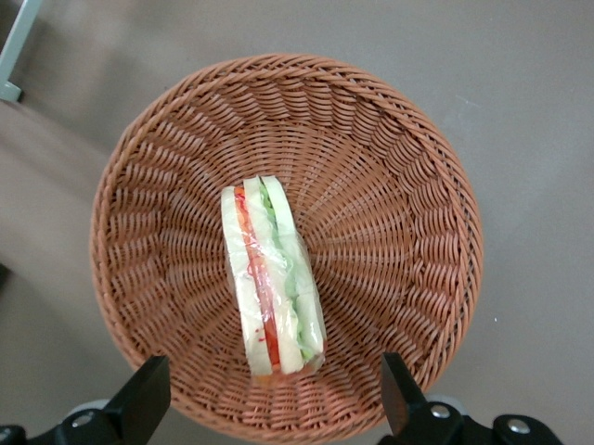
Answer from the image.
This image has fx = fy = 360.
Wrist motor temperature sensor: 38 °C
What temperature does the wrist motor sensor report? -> 38 °C
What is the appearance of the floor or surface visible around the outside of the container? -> It is a smooth, plain grey surface.
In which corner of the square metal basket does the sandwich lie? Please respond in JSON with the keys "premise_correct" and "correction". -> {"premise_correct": false, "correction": "The basket is round and woven from wicker, so it is neither square nor metal and has no corners."}
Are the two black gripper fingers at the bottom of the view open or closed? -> The gripper fingers are open, with a wide gap between them.
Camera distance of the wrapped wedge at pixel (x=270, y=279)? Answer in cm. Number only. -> 22.6
